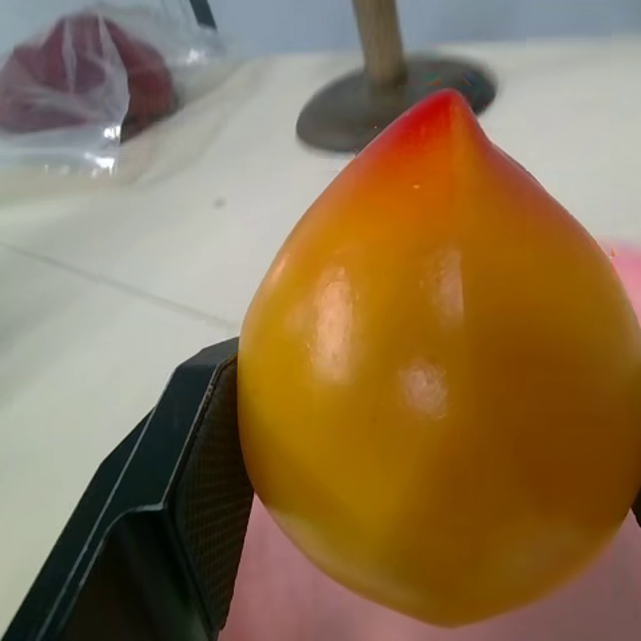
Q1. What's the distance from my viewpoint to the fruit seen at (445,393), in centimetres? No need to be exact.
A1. 6 cm.

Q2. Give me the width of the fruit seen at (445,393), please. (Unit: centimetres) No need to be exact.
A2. That'd be about 6 cm.

